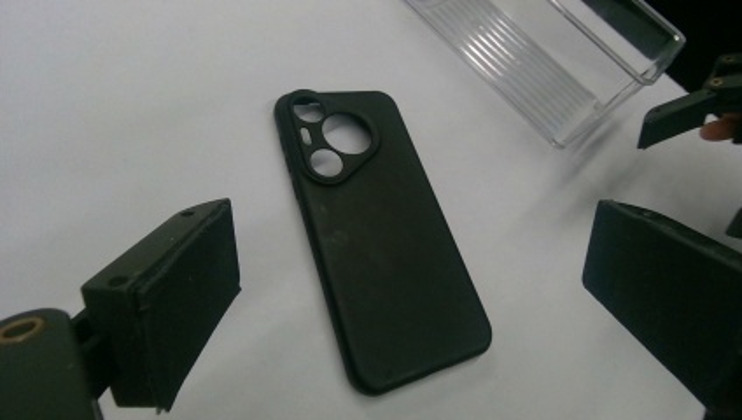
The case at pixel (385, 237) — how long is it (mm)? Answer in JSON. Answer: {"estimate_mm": 161}
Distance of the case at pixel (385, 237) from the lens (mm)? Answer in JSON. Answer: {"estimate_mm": 195}
